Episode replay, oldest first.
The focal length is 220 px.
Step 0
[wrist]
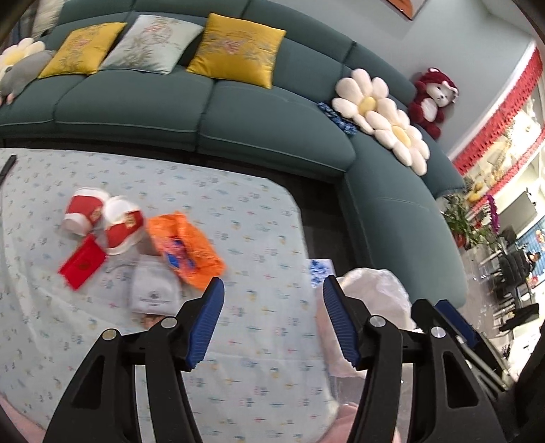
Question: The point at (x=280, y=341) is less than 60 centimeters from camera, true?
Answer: Yes

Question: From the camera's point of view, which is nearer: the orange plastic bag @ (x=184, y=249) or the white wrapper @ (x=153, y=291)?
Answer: The white wrapper

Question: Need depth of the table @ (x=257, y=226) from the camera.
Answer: 43.2 centimeters

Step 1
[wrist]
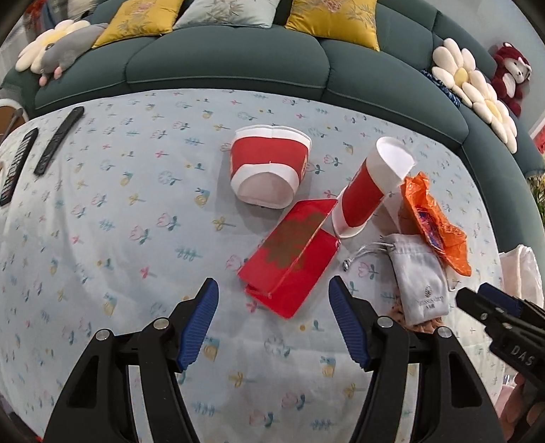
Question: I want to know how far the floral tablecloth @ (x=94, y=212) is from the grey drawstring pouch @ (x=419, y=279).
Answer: 34.2 centimeters

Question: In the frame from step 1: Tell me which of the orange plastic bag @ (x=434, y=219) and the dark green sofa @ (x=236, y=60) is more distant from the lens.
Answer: The dark green sofa

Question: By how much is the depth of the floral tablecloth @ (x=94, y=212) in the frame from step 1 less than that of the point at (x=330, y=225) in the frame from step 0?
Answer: 99.6 centimeters

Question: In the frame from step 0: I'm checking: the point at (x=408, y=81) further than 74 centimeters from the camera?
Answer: Yes

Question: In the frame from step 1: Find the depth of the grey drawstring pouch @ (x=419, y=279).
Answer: 17.3 centimeters

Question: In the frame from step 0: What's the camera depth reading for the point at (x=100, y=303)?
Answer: 23.6 centimeters

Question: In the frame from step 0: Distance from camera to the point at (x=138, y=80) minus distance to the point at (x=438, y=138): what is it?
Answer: -70.9 centimeters

